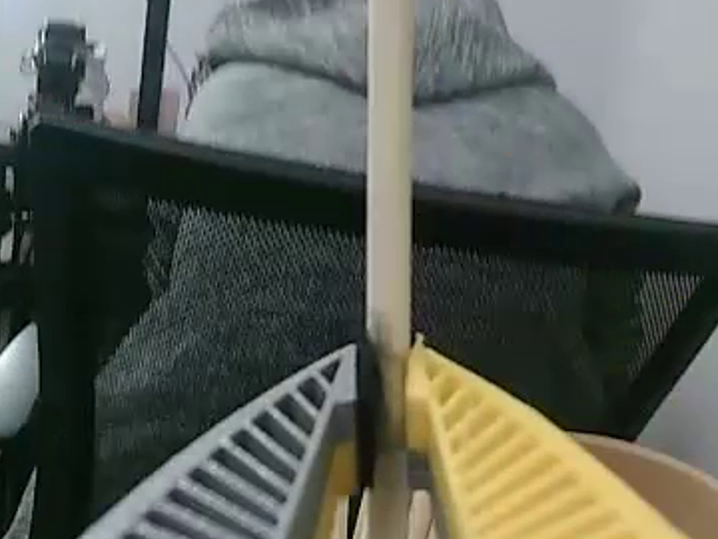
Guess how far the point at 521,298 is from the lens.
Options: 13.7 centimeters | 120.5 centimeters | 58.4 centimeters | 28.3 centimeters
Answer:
58.4 centimeters
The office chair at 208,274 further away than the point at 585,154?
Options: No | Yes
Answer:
No
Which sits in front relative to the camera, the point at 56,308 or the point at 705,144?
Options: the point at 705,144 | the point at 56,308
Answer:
the point at 56,308
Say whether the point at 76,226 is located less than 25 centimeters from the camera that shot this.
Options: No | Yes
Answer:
No
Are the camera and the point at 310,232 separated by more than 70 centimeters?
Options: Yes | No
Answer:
No
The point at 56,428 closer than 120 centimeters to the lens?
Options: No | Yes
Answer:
Yes
